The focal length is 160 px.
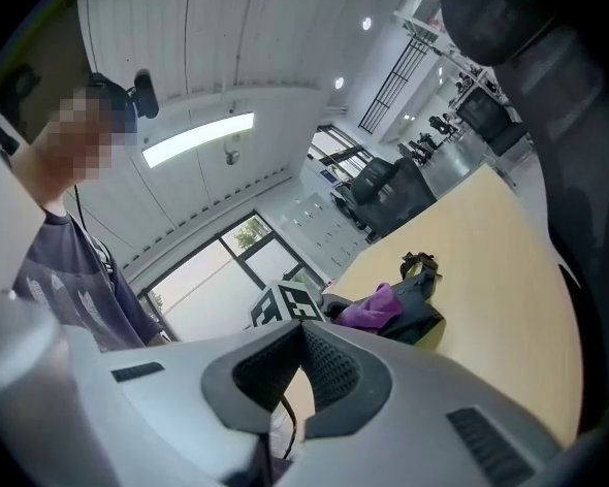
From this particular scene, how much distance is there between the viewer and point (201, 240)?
8.464 ft

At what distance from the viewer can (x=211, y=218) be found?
2.508 m

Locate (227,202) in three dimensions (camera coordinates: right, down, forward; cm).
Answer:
(-143.8, -76.9, 271.2)

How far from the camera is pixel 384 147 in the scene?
5300 mm

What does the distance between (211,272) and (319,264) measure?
6.312 feet

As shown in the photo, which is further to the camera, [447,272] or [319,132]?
[319,132]

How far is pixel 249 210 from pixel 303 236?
1.421 m

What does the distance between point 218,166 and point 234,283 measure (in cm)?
192.2

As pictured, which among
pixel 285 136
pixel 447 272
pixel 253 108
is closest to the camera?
pixel 447 272

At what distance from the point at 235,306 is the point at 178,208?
1.826m

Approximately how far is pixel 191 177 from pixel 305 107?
2153 mm

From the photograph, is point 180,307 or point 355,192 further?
point 180,307

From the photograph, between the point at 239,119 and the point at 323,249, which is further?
the point at 323,249

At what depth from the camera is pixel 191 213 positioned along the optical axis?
7.429ft

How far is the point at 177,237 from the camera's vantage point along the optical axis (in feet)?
7.131

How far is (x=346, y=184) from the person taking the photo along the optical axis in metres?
3.348

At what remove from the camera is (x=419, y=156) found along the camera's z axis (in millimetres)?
4459

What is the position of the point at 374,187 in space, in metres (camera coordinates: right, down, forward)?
(0.456, -0.370, 0.945)

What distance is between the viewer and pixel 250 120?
1435 millimetres

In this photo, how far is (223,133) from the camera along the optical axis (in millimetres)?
1339

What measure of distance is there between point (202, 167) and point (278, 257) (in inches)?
78.32

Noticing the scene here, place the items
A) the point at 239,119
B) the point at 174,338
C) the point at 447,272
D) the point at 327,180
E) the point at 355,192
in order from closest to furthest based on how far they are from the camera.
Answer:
the point at 447,272 < the point at 355,192 < the point at 239,119 < the point at 174,338 < the point at 327,180

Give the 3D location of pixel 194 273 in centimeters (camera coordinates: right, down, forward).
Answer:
(-193.3, 53.1, 238.9)
